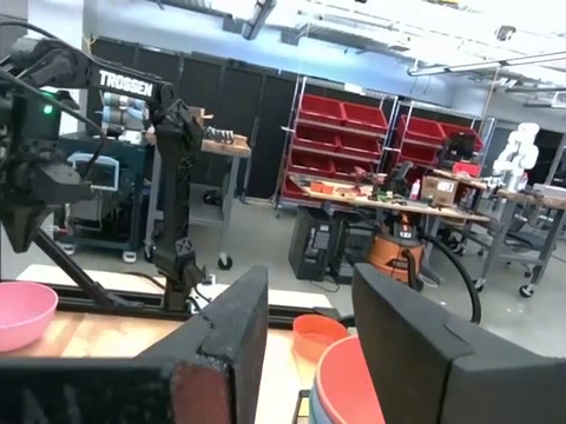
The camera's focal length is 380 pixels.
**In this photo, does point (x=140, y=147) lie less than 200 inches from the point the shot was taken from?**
Yes.

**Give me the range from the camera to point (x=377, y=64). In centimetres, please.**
537 centimetres.

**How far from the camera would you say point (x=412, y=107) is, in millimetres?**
4962 millimetres.

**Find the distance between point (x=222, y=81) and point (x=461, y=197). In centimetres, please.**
299 centimetres.

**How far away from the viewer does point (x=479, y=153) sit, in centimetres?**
465 centimetres.

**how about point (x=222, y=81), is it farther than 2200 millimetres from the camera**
Yes.

